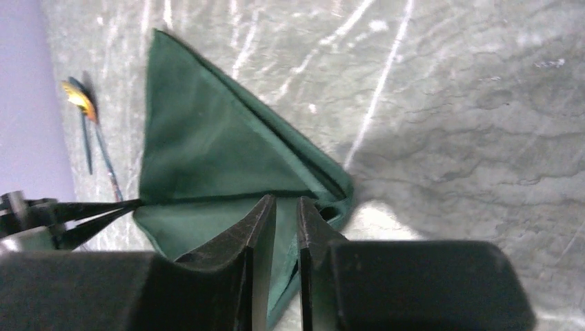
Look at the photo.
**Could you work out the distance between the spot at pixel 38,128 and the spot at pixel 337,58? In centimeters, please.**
70.4 centimeters

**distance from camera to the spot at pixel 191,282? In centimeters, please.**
4.4 centimeters

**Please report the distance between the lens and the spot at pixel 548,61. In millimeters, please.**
99 millimeters

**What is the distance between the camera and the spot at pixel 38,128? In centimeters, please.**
59.9 centimeters

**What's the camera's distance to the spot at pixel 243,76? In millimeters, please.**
205 millimeters

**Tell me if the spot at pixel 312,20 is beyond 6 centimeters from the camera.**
yes

